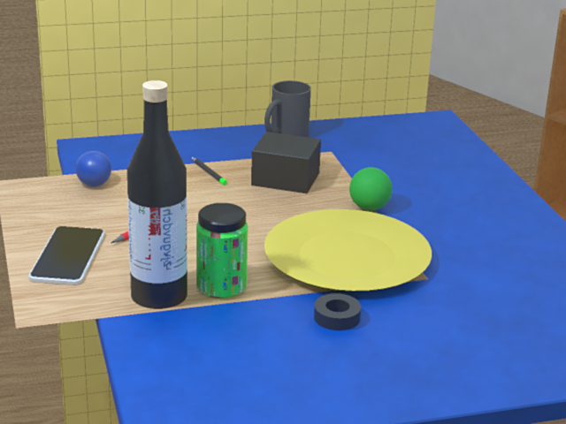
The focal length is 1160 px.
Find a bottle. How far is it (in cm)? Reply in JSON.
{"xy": [157, 209], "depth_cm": 146.8}
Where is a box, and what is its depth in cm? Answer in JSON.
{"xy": [286, 162], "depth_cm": 184.0}
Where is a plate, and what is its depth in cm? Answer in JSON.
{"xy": [348, 249], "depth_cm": 168.8}
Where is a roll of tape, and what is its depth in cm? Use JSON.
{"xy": [337, 312], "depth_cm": 150.8}
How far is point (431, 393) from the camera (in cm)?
138.8
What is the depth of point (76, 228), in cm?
171.1
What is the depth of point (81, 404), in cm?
246.0
